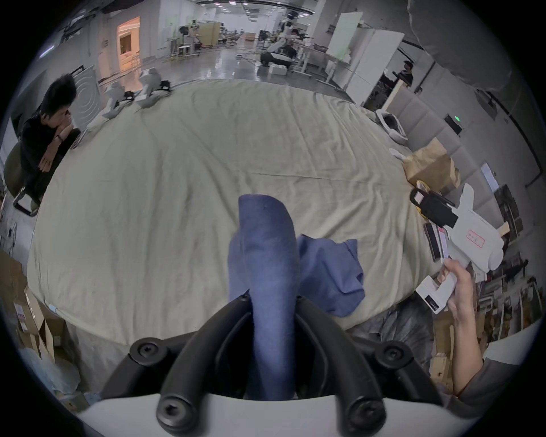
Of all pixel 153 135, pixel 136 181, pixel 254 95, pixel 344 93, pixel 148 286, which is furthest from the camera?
pixel 344 93

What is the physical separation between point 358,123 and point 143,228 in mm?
977

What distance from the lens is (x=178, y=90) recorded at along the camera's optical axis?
535 millimetres

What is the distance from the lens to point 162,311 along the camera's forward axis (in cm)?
20.1

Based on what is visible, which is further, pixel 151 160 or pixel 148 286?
pixel 151 160

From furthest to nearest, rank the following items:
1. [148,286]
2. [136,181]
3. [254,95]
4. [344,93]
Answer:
[344,93] → [254,95] → [136,181] → [148,286]

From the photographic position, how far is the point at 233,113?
478 mm

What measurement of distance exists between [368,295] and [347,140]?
55.7 centimetres

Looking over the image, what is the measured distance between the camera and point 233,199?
32.4 centimetres

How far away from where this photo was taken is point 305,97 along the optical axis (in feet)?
2.26

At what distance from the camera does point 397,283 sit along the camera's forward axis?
1.050 ft

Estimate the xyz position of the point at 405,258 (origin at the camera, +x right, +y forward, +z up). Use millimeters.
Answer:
(388, 361, -115)

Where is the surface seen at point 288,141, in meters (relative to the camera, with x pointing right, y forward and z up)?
(0.048, 0.452, 0.235)

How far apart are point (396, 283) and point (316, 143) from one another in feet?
1.58

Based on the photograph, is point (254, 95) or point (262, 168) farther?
point (254, 95)

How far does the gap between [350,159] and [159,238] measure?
58.6 centimetres

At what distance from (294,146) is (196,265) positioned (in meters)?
0.41

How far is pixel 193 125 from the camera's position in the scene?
410 mm

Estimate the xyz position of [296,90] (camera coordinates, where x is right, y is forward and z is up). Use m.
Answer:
(0.134, 0.722, 0.734)

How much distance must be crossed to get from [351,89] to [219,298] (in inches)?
146.41

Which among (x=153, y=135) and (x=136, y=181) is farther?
(x=153, y=135)

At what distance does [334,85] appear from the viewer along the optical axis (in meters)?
2.67

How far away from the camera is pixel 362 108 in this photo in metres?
0.87
